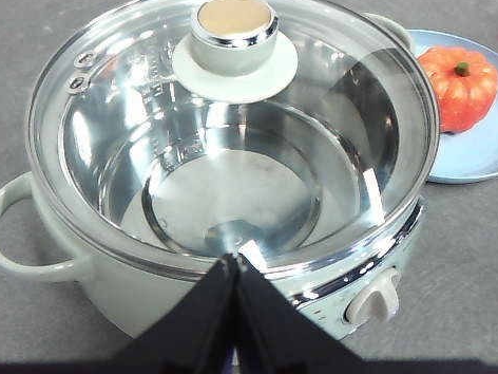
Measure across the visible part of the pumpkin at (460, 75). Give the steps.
Actual size ≈ 7.2 cm
Edges: (452, 48), (476, 122)
Size in the image = sqrt((476 - 452)^2 + (122 - 48)^2) = 78 px
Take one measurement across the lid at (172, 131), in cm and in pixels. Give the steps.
Actual size ≈ 23.2 cm
Edges: (27, 141), (435, 114)
Size in the image = sqrt((435 - 27)^2 + (141 - 114)^2) = 409 px
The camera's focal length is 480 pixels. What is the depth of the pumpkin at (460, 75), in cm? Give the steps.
Depth = focal length * actual size / size in the image = 480 * 7.2 / 78 = 44.3 cm
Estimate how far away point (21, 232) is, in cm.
39.8
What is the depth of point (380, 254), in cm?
23.8
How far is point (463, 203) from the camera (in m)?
0.412
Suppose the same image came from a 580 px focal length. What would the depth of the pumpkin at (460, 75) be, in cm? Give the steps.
Depth = focal length * actual size / size in the image = 580 * 7.2 / 78 = 53.5 cm
